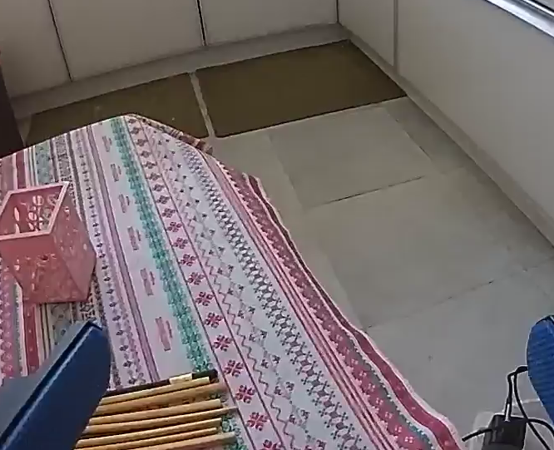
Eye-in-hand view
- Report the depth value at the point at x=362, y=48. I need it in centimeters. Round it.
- 141 cm
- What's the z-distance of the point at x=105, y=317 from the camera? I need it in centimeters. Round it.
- 48 cm
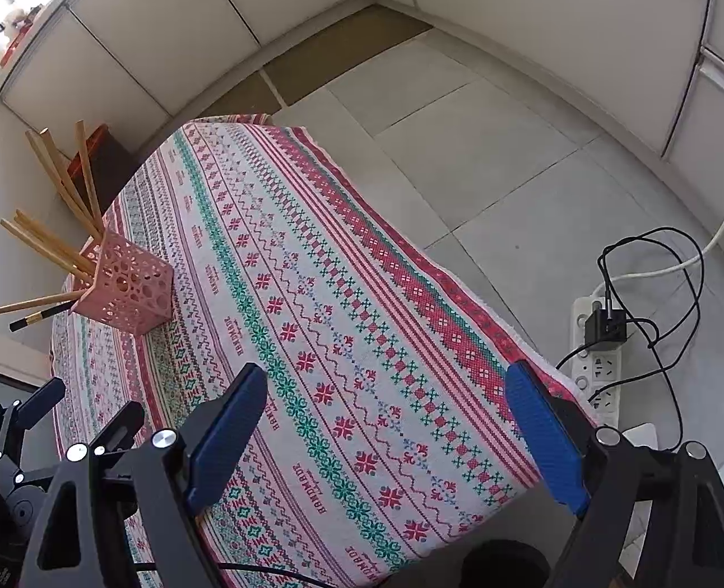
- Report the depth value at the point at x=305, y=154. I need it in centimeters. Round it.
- 35 cm
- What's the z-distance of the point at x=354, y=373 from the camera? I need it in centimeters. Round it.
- 23 cm
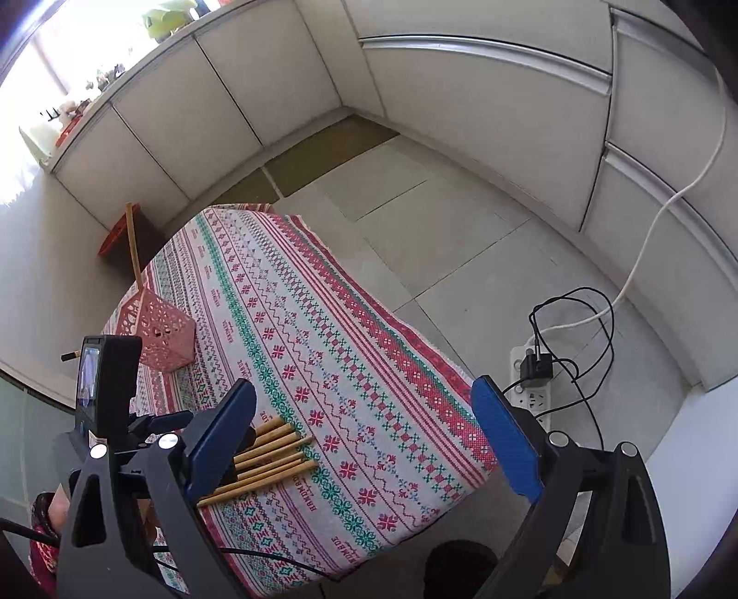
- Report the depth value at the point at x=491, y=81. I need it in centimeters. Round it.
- 36 cm
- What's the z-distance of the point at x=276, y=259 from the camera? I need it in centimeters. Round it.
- 36 cm
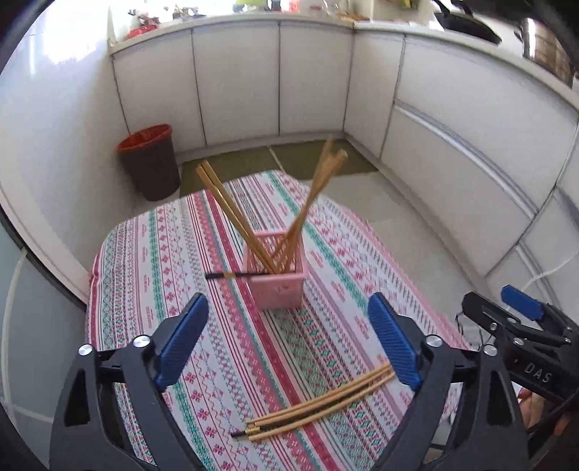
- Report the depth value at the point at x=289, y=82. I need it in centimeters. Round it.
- 93 cm
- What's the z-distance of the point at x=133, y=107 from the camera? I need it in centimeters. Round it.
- 75 cm
